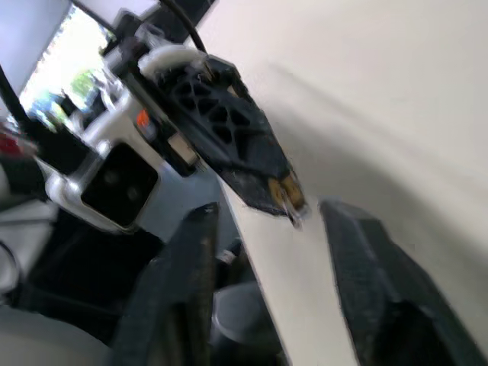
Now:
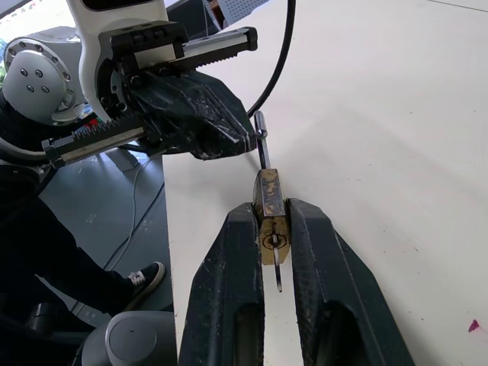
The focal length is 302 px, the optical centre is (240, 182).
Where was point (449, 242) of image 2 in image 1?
out of view
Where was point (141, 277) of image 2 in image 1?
[230, 255]
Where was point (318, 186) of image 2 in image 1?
[358, 123]
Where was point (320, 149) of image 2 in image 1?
[350, 83]
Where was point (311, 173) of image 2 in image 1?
[348, 112]
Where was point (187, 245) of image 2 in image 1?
[252, 219]
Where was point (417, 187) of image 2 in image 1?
[467, 88]
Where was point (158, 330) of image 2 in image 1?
[255, 295]
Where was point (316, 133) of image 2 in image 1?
[341, 68]
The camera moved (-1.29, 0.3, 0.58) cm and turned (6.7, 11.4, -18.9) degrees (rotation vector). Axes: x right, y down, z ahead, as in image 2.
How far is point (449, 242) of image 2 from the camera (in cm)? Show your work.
Match in image 1: out of view, so can't triangulate
Depth by eye ≈ 16.8 cm
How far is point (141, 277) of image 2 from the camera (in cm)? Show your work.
Match in image 1: (230, 255)
Lens distortion: small
With the camera's turn undone = (230, 255) rotated by (-6.7, -11.4, 18.9) degrees = (137, 278)
Disparity in x = 137 − 141 = -4 px, too small to triangulate
Depth by eye ≈ 111.0 cm
